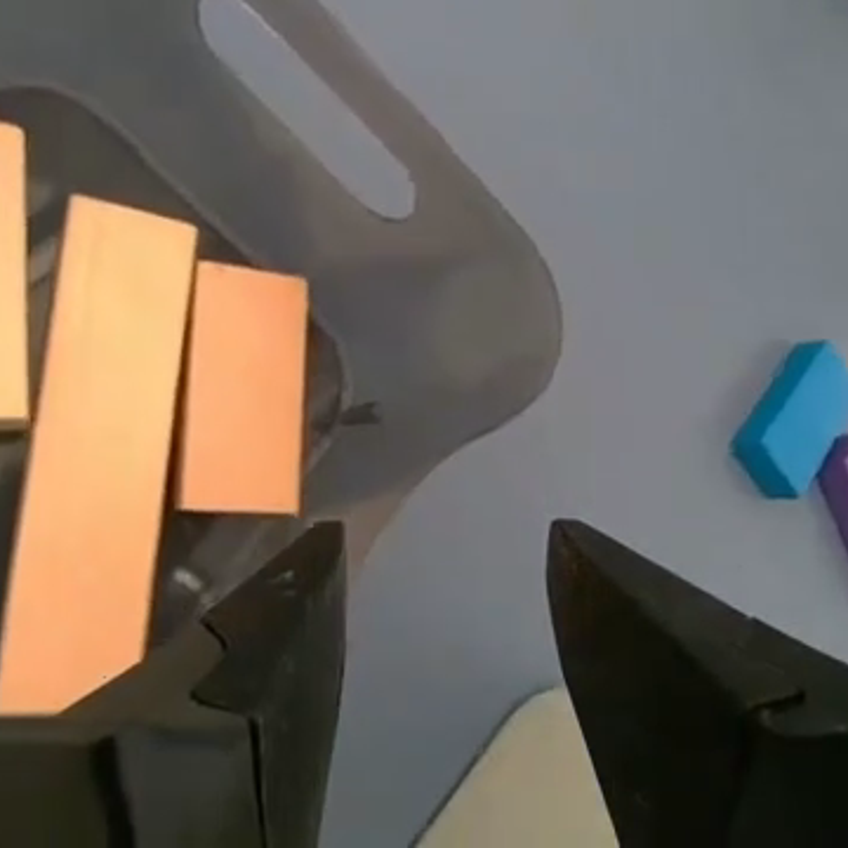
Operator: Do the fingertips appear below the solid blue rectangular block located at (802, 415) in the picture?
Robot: yes
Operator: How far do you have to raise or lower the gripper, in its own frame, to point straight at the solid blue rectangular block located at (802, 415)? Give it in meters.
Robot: down by 0.036
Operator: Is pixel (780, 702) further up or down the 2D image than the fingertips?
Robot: down
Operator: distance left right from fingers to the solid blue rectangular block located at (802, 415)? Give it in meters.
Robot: right by 0.149
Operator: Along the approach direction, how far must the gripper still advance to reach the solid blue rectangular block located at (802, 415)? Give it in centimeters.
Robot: 17.4
